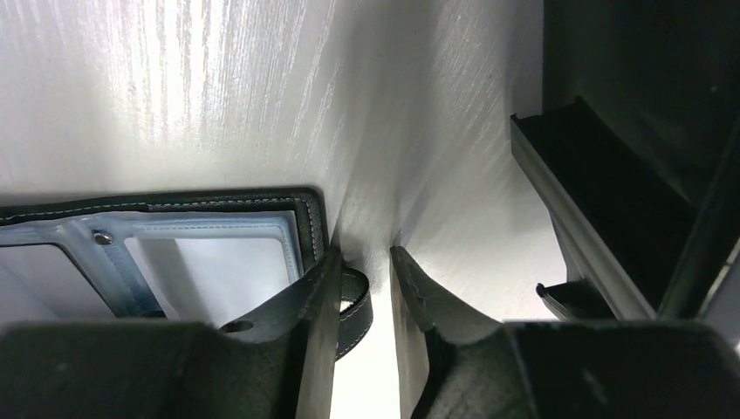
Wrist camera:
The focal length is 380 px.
**Point (x=270, y=231) to point (x=659, y=264), how far (inches)? Answer in a sentence.**
A string stretched from point (x=270, y=231) to point (x=659, y=264) would measure 4.3 inches.

**Between point (x=301, y=328) and point (x=266, y=116), which is further from where the shot was taken? Answer in a sentence.**
In terms of distance to the camera, between point (x=266, y=116) and point (x=301, y=328) the larger belongs to point (x=266, y=116).

**In this photo, does point (x=450, y=120) lie less than 2.2 inches from the point the shot was taken from? (Y/N)**
N

**the depth at point (x=423, y=309) (inches)? Answer in a sentence.**
The camera sees point (x=423, y=309) at a depth of 3.3 inches.

**How far is it from point (x=448, y=157) over to point (x=423, y=309) (inches)? Answer in a sentence.**
In the real scene, point (x=448, y=157) and point (x=423, y=309) are separated by 2.3 inches, point to point.

**Taking point (x=659, y=264) as the reference, how far behind it is point (x=270, y=231) in depth (inches)? Answer in a sentence.**
The difference in camera distance, point (x=270, y=231) minus point (x=659, y=264), is 2.7 inches.

**How far off is point (x=448, y=157) from whoever took this picture (inches)? Answer in a sentence.**
The estimated depth of point (x=448, y=157) from the camera is 4.9 inches.

